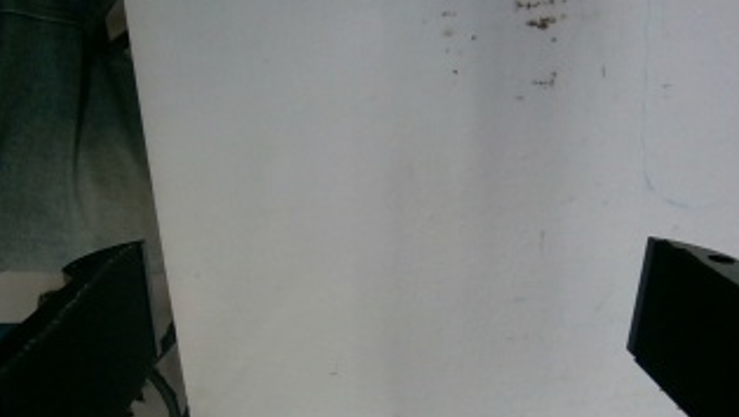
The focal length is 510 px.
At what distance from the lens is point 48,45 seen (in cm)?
38.9

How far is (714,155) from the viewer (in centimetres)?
32.2

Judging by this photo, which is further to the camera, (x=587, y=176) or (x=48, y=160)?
(x=48, y=160)

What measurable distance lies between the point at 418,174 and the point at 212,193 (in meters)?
0.125

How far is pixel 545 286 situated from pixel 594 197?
0.205ft

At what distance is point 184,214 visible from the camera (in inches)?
12.01

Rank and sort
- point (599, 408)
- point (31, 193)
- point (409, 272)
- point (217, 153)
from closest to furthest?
1. point (217, 153)
2. point (409, 272)
3. point (599, 408)
4. point (31, 193)

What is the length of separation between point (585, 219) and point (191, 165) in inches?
9.56

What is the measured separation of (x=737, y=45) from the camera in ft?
1.026

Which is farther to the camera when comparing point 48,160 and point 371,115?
point 48,160

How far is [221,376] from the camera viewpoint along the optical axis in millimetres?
325

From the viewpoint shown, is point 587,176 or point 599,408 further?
point 599,408

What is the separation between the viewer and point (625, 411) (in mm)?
348

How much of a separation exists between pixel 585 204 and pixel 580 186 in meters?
0.012

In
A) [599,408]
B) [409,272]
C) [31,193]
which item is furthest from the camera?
[31,193]

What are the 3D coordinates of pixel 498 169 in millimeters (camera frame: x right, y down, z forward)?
(77, -23, 314)

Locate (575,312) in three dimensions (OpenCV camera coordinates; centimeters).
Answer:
(13.2, 6.7, 33.3)

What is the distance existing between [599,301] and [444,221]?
11.4cm

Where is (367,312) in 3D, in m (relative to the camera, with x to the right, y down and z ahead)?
(-0.002, 0.067, 0.323)

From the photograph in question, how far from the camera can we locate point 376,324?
1.066 ft

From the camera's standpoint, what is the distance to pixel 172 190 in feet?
0.992

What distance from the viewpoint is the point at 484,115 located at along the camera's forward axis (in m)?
0.308

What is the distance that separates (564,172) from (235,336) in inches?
8.99
